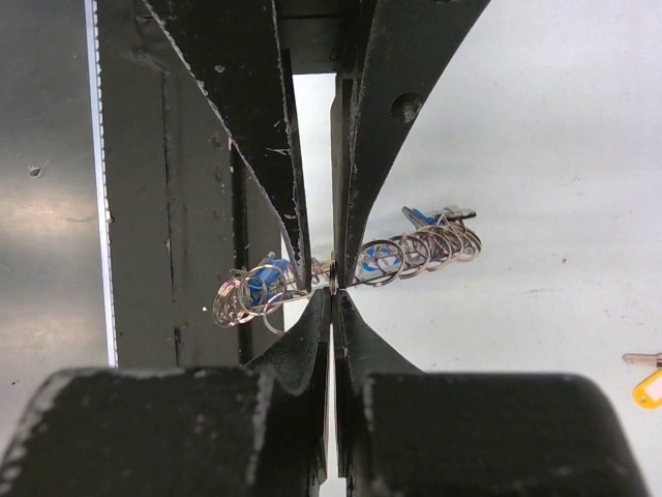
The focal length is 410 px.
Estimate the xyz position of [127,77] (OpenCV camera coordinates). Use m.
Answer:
(-0.187, -0.157, 0.361)

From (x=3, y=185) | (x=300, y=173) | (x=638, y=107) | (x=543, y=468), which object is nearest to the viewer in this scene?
(x=543, y=468)

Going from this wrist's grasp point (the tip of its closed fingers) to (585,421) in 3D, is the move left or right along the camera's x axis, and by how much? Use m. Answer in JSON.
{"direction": "right", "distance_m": 0.021}

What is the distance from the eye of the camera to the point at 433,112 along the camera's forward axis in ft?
1.144

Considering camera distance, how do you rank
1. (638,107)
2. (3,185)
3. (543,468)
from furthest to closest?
(3,185)
(638,107)
(543,468)

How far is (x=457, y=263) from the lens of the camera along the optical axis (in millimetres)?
357

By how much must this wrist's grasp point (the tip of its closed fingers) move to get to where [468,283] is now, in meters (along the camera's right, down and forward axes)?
(0.118, 0.011, 0.208)

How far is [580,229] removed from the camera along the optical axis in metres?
0.347

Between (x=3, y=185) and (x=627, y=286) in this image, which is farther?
(x=3, y=185)

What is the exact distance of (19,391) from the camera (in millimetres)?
392

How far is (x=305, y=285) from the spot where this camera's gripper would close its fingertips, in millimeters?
14

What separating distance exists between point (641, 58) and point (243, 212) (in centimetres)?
36.4

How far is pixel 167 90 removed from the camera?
1.178 feet

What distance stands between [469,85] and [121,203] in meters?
0.328

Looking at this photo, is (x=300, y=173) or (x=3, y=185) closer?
(x=300, y=173)

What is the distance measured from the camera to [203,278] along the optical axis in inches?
14.64

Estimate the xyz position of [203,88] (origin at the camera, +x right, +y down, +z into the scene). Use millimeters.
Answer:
(-29, -35, 88)

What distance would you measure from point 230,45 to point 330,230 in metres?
0.285

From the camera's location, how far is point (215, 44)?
7.8 cm

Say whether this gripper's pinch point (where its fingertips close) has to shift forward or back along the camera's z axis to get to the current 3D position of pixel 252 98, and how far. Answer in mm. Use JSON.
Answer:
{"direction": "back", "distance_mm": 58}

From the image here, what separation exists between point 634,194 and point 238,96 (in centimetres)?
37.5

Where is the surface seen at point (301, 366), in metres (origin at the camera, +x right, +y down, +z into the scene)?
(-0.007, 0.023, 0.079)

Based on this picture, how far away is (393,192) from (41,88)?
13.28 inches

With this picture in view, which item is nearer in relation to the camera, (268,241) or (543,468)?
(543,468)

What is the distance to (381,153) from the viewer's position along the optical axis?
0.110 m

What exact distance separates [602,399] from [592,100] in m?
0.388

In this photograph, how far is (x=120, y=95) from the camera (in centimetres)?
36.3
